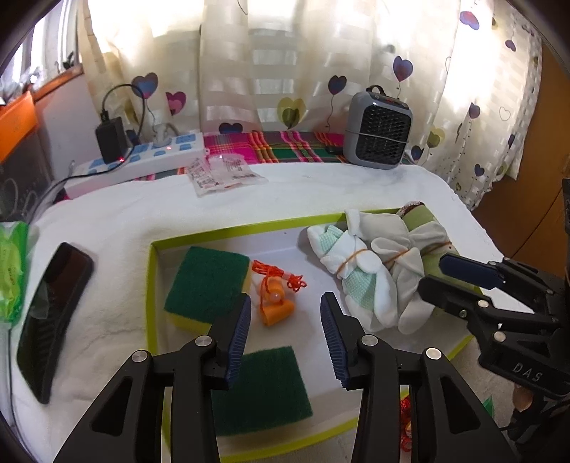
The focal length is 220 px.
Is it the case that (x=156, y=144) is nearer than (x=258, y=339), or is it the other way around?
(x=258, y=339)

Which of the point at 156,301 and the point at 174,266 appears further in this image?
the point at 174,266

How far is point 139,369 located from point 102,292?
0.450 feet

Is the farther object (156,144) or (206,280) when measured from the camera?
(156,144)

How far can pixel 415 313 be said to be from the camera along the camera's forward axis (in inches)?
5.50

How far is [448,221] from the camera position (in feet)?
0.919

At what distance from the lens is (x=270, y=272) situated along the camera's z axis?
153mm

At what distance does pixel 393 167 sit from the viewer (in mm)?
350

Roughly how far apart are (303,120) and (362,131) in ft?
0.482

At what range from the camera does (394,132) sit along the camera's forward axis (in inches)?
11.88

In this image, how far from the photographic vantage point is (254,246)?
17.9 cm

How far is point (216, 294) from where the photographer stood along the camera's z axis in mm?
130

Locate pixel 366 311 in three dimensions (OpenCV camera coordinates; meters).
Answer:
(0.060, 0.051, 0.148)

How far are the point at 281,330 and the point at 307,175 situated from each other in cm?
21.9

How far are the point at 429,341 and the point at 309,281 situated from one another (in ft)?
0.410

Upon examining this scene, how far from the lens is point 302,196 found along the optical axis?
25.2 centimetres

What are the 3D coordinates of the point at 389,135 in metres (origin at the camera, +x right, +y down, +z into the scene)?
(0.175, -0.180, 0.307)
